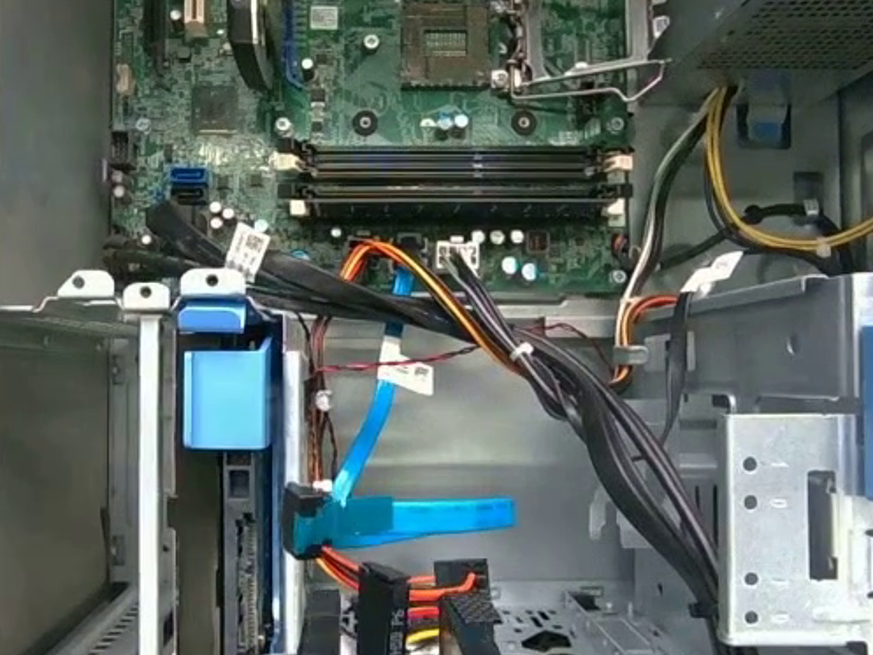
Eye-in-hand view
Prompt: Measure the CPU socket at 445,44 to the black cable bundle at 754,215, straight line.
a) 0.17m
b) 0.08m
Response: a) 0.17m

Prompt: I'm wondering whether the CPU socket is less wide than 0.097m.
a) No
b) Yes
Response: b) Yes

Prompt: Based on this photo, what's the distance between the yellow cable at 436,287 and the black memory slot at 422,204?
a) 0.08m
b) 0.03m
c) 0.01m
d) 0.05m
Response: d) 0.05m

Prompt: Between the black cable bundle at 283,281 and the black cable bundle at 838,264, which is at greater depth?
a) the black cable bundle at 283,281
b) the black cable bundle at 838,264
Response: b) the black cable bundle at 838,264

